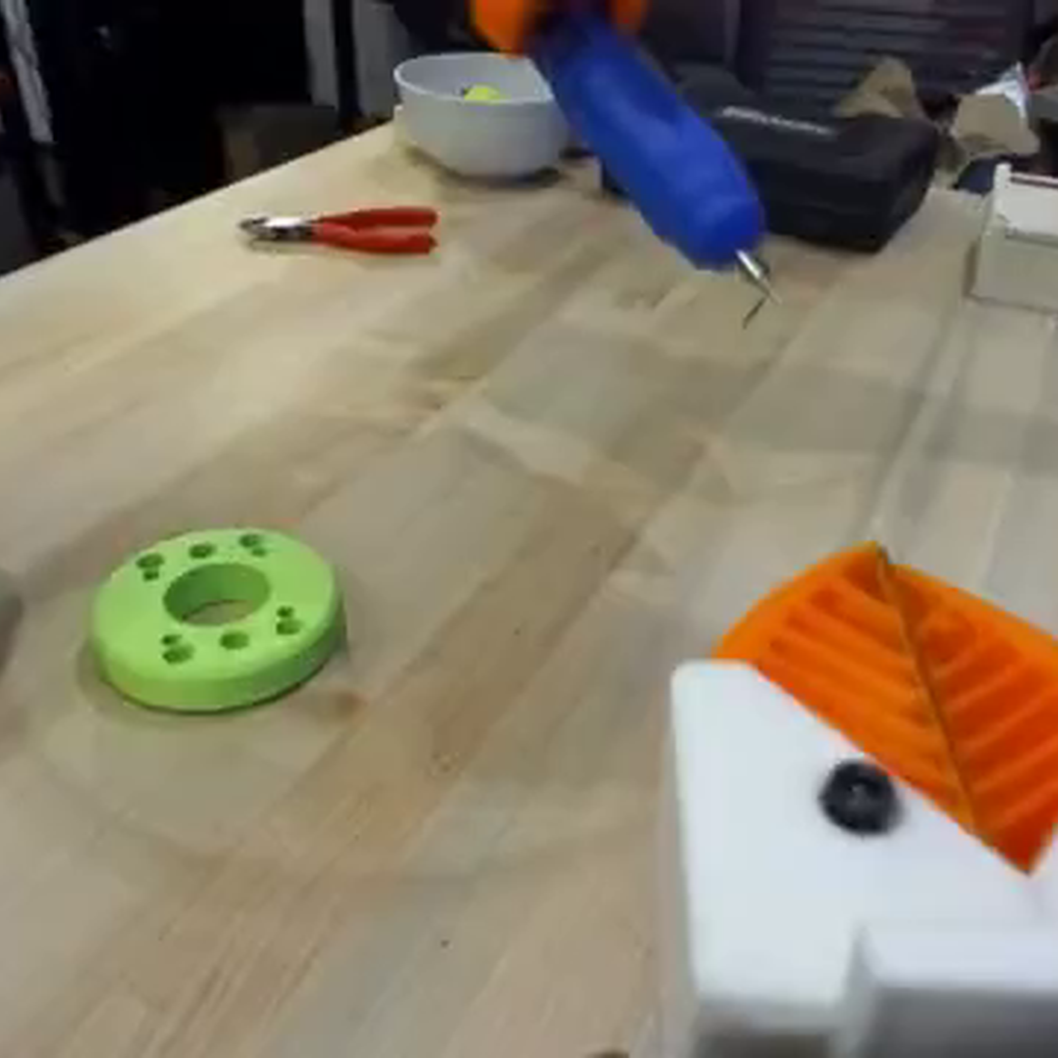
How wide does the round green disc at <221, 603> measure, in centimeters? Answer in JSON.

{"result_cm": 8.6}

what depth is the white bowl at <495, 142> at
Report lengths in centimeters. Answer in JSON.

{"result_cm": 81.0}

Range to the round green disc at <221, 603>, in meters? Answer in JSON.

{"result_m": 0.419}

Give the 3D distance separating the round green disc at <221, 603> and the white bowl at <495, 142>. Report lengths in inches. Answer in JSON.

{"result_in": 20.2}

